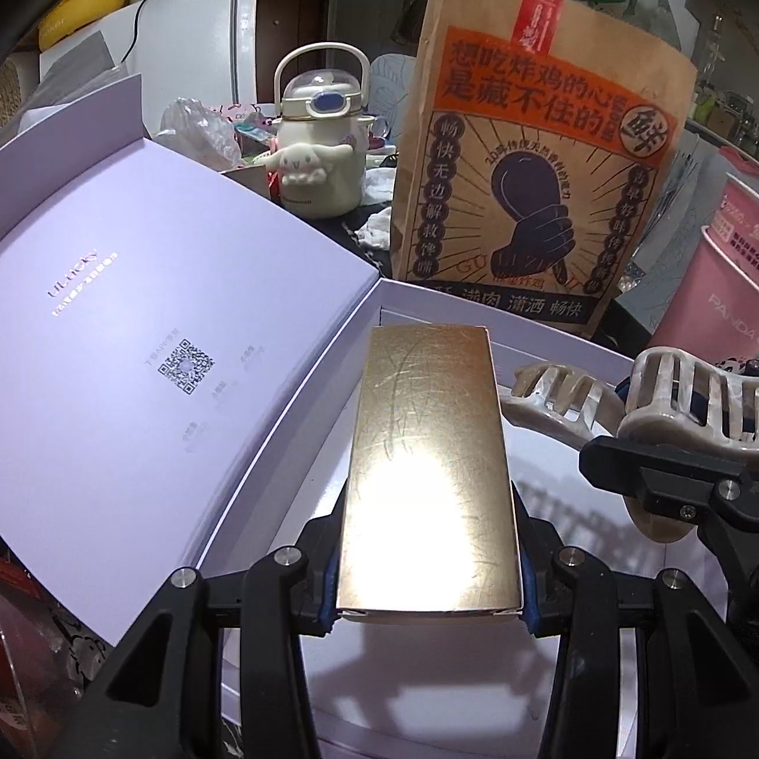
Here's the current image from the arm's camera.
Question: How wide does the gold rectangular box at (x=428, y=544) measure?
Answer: 4.2cm

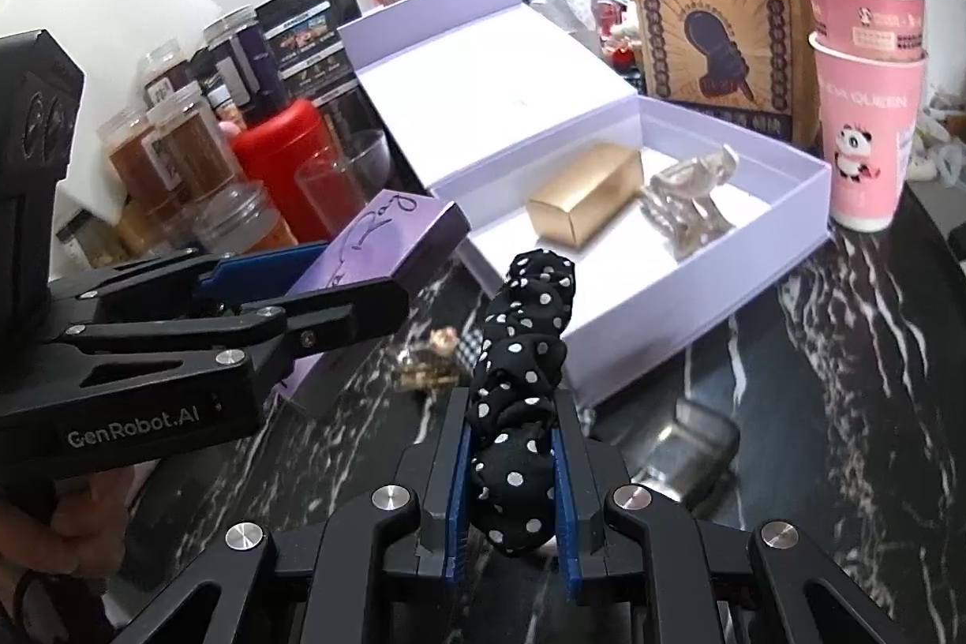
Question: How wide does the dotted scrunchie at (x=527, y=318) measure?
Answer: 2.0cm

